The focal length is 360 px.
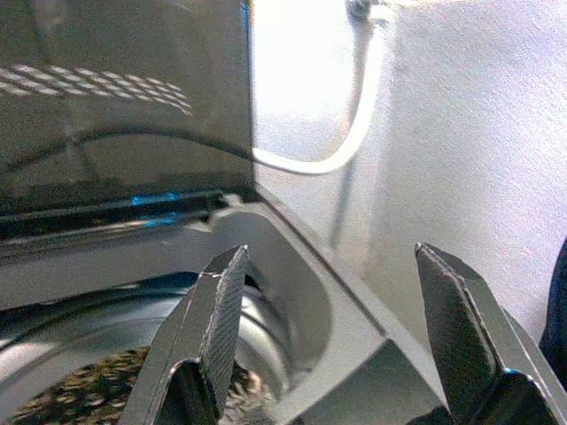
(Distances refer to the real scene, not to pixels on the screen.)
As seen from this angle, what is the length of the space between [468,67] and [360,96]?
0.174 m

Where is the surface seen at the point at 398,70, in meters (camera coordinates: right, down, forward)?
(0.209, -0.265, 0.674)

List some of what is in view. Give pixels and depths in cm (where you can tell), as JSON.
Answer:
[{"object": "drum", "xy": [97, 390]}, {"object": "white hose", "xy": [351, 134], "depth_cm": 56.9}]

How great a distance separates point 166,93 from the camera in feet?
1.203

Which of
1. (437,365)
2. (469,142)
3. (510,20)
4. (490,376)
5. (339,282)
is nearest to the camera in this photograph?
(490,376)

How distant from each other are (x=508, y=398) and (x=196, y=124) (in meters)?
0.379

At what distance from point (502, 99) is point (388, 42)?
21.9 centimetres

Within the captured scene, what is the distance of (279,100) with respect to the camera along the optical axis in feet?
1.990

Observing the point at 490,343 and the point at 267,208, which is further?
the point at 267,208

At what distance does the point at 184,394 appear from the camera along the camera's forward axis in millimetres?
70

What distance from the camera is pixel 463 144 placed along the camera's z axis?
61.8 centimetres

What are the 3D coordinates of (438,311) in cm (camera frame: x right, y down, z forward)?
(4.0, 2.6, 9.4)

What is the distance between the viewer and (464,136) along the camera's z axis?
61.5 centimetres

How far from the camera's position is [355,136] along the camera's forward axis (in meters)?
0.565

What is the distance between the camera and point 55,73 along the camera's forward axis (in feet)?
1.051

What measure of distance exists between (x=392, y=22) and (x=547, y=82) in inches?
10.35

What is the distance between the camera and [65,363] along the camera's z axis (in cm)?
44.9
